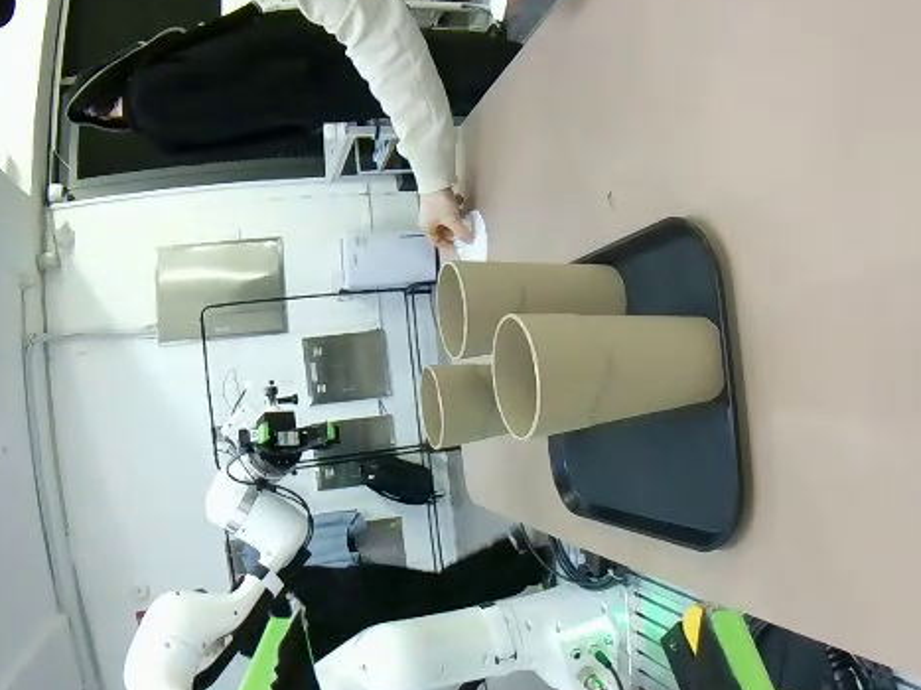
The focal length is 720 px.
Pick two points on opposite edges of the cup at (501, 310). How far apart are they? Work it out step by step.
Real size ~ 17.0 cm
Edges: (436, 310), (624, 310)
Size in the image = 624 - 436 = 188 px
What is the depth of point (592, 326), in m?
0.470
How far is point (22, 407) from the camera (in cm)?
341.1
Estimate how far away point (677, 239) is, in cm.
54.1
